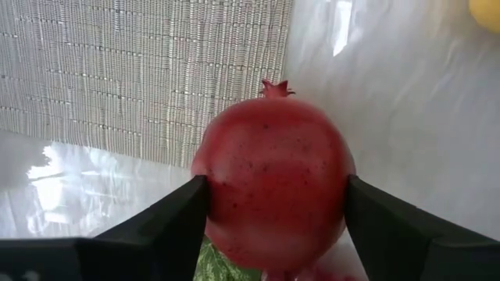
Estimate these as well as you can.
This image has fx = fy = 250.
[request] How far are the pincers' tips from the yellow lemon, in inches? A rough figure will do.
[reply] 5 inches
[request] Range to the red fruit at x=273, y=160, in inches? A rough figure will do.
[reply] 4 inches
